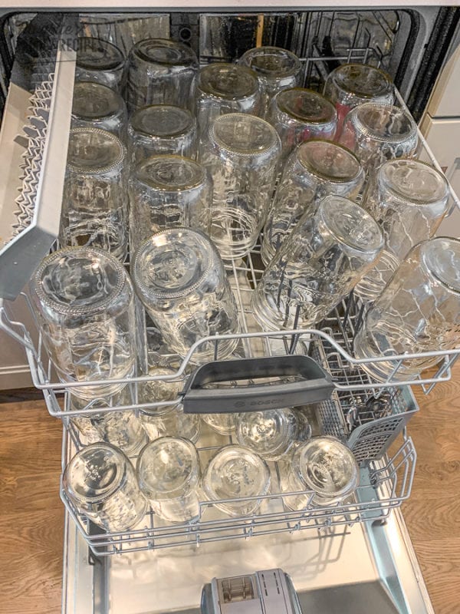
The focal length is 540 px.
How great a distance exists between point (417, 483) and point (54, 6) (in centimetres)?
117

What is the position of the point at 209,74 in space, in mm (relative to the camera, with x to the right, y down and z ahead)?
(-31, -355, 820)

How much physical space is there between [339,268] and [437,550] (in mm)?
802

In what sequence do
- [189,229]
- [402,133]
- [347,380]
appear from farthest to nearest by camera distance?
1. [347,380]
2. [402,133]
3. [189,229]

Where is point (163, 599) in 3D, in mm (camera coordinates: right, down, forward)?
(-113, 496, 915)

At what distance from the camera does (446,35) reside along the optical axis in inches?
31.4

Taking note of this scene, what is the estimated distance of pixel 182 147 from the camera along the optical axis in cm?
76

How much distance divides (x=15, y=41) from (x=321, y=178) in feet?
1.58

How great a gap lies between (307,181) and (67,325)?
0.37 meters

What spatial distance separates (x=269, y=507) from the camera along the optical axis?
0.96 m

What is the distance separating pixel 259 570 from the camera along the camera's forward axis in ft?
3.01

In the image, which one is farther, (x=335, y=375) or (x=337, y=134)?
(x=335, y=375)

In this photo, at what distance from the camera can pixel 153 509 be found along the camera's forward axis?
837 mm

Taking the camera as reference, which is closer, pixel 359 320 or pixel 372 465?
pixel 359 320

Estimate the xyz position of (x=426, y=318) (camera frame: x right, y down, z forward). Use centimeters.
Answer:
(25, 1, 68)

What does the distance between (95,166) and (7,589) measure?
34.4 inches

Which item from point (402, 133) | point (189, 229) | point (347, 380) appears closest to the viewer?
point (189, 229)

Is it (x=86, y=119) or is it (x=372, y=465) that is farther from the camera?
(x=372, y=465)

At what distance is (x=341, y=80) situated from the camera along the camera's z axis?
859mm

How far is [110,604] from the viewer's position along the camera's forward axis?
901mm

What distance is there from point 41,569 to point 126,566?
0.90 ft

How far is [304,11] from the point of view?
71 cm

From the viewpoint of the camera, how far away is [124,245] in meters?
0.81
